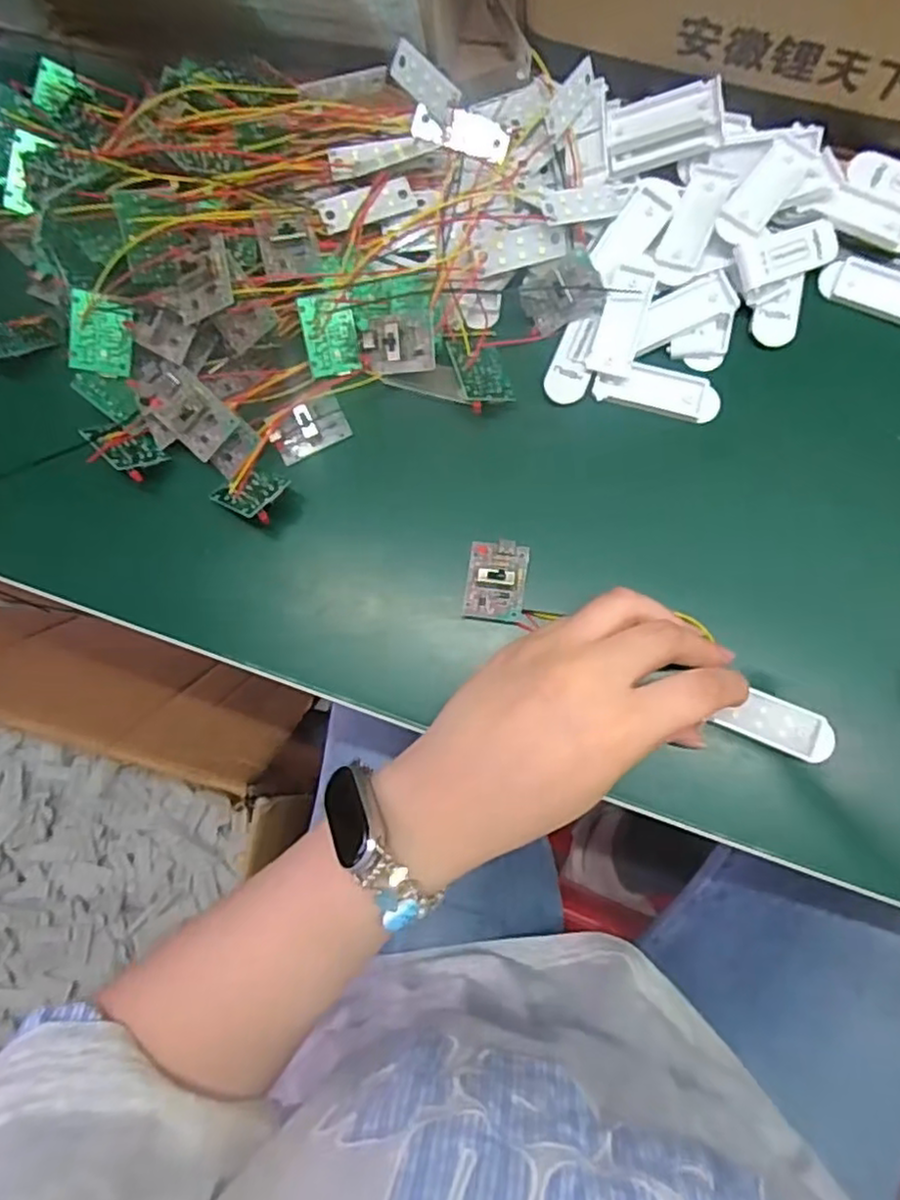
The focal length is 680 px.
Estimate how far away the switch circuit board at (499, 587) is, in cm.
30.0
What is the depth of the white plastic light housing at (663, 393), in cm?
31.4
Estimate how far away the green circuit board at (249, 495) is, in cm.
30.8
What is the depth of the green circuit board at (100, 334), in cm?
31.1
